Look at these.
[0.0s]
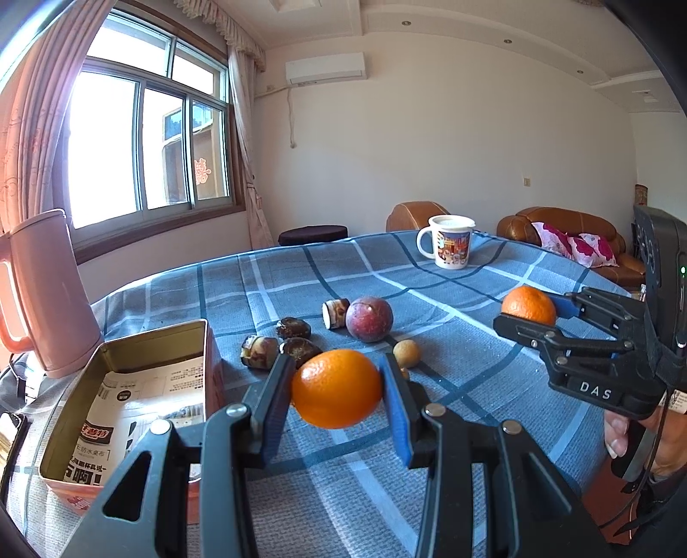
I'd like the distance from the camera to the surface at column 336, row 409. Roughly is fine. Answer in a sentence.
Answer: The surface at column 336, row 409 appears at a camera distance of 0.10 metres.
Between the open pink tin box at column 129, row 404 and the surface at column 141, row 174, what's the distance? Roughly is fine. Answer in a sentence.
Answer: The surface at column 141, row 174 lies at a distance from the open pink tin box at column 129, row 404 of about 1.47 metres.
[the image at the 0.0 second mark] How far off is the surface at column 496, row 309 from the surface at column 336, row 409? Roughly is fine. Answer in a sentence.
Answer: The actual distance between the surface at column 336, row 409 and the surface at column 496, row 309 is close to 0.32 metres.
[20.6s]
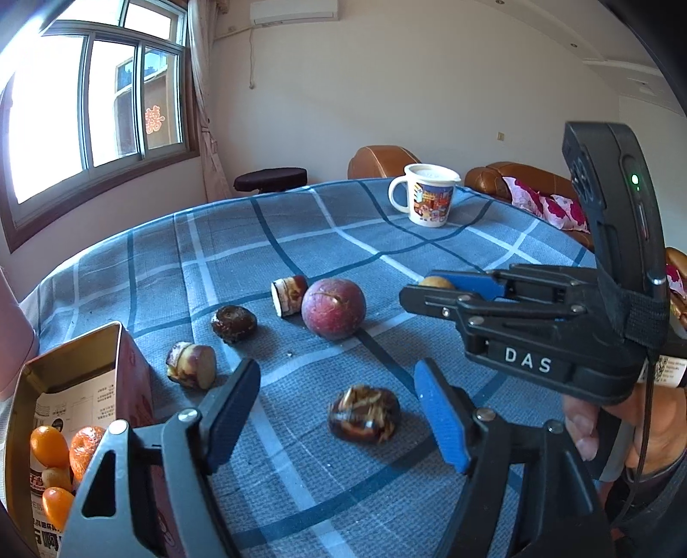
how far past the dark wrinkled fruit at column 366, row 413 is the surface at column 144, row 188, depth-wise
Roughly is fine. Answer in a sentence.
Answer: Measured from the camera, the surface at column 144, row 188 sits behind the dark wrinkled fruit at column 366, row 413 by 1.09 metres.
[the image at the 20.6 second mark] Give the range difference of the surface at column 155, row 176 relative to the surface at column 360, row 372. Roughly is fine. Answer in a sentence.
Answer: Compared with the surface at column 360, row 372, the surface at column 155, row 176 is farther from the lens by 1.12 metres.
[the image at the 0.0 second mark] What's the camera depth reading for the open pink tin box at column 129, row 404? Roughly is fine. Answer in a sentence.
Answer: The camera is separated from the open pink tin box at column 129, row 404 by 0.18 metres.
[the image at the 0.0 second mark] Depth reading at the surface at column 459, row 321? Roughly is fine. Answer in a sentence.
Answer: The estimated depth of the surface at column 459, row 321 from the camera is 0.30 metres.
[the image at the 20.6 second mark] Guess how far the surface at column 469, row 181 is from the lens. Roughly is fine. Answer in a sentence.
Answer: Measured from the camera, the surface at column 469, row 181 is 2.19 metres away.
